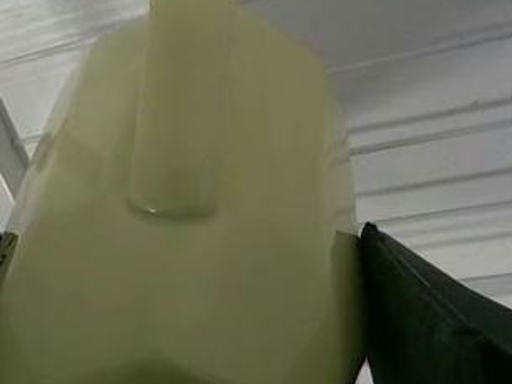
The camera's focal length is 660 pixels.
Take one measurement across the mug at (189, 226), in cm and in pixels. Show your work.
Actual size ≈ 6.9 cm
Opposite edges: (26, 180), (356, 273)
Size in pixels = √((356 − 26)² + (273 − 180)²) = 343 px
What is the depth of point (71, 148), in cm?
13.2
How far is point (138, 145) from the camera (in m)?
0.122
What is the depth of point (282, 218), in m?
0.123
